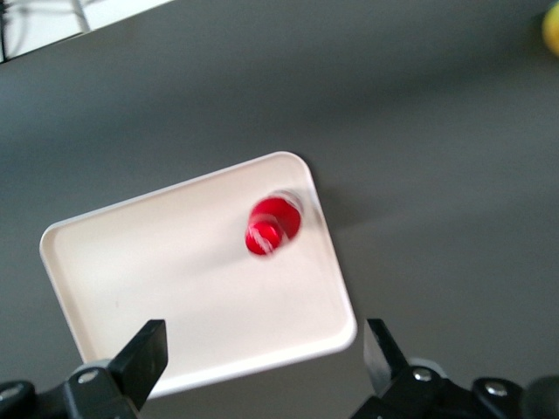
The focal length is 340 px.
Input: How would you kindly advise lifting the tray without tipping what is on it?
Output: Keep it level and lift slowly.
Input: Estimate depth: the tray at (157, 279). Answer in millimeters. Answer in JSON.
Output: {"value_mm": 442}
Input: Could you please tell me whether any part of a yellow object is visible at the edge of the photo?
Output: Yes, at the upper right.
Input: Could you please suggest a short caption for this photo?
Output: Red item on a pale tray
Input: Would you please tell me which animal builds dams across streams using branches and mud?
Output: Beavers build dams across streams using branches and mud.
Input: Which is farther away in this picture, pixel (72, 406) or pixel (445, 56)? Answer in JSON.
Output: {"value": "pixel (445, 56)"}
Input: is pixel (376, 63) closer than 640mm to the camera
Answer in JSON.
Output: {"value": true}
